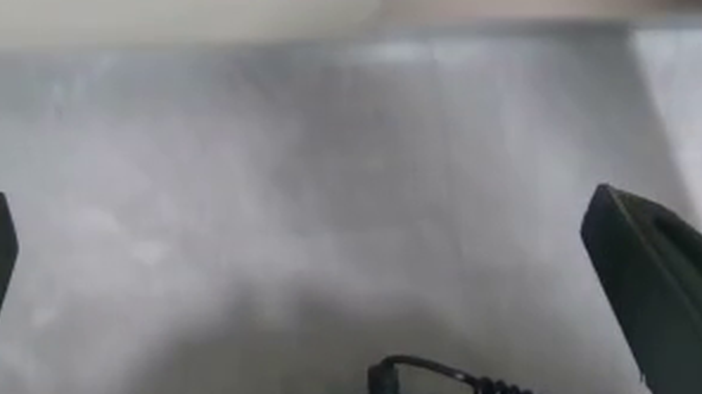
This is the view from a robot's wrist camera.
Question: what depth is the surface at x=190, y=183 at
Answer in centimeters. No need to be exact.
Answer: 78 cm from the camera.

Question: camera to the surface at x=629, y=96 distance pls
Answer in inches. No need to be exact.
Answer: Roughly 37 in from the viewpoint.

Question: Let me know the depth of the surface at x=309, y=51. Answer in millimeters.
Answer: Looks like 847 mm.

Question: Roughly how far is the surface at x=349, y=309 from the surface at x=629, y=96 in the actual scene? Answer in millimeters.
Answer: That's roughly 418 mm.

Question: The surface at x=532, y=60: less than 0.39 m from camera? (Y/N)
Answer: N

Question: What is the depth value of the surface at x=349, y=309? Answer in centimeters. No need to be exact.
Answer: 80 cm, roughly.

